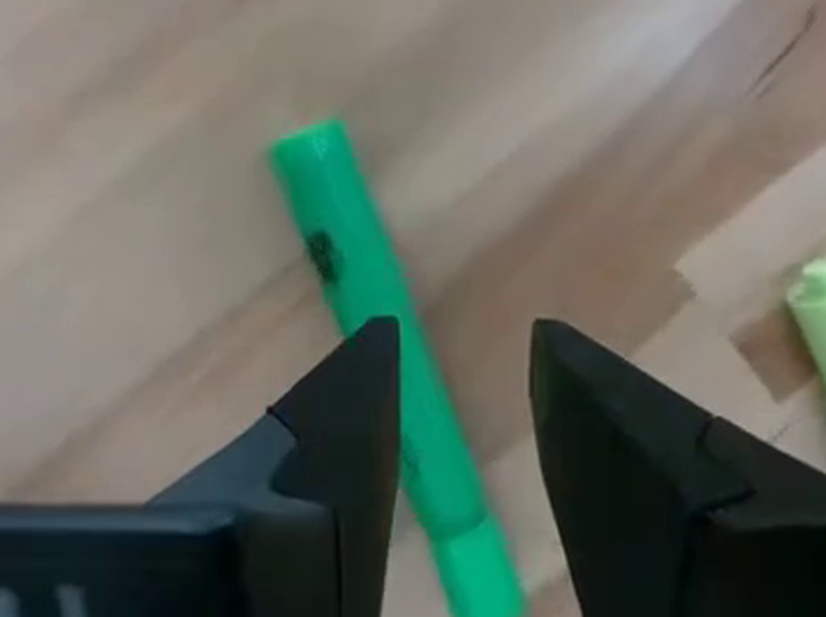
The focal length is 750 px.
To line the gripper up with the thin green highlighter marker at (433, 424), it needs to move 4 millimeters left.
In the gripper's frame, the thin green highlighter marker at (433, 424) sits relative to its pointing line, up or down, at 45 millimeters down.
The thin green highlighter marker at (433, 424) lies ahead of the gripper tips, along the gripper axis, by 50 millimeters.
